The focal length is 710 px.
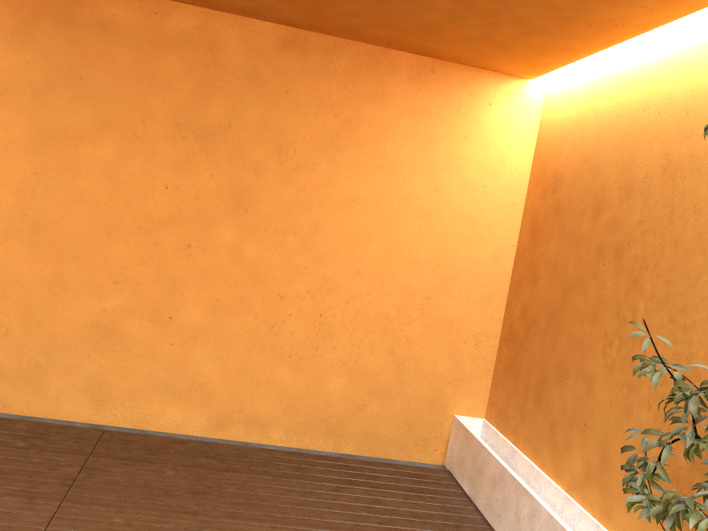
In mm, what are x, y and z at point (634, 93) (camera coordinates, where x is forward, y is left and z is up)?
(4045, -1612, 990)

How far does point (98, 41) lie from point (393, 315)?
2822 mm

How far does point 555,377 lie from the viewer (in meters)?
4.46

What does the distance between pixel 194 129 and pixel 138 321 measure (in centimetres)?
140

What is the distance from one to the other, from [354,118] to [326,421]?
2234mm

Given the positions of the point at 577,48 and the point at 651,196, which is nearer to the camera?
the point at 651,196

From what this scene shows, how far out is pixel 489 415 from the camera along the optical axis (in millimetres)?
5408

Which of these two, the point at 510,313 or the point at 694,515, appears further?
the point at 510,313

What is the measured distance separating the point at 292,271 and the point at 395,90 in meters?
1.52

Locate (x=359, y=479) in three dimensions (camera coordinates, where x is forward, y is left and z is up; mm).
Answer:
(4831, -38, -1446)

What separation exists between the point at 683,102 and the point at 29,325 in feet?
14.1

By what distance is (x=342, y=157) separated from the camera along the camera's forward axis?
5128 millimetres

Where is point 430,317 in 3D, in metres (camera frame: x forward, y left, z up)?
(5.34, -0.58, -0.39)

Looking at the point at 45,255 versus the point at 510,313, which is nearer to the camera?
the point at 45,255

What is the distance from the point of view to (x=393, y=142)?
5176 millimetres

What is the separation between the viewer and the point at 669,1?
329 centimetres

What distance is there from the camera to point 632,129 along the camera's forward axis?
13.2 feet

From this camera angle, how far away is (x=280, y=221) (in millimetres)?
5104

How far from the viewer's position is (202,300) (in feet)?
16.6

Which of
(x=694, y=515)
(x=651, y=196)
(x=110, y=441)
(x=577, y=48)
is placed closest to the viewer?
(x=694, y=515)

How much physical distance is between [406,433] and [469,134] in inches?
90.3

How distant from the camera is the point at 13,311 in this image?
488 cm

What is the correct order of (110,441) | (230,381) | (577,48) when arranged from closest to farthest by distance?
(577,48), (110,441), (230,381)
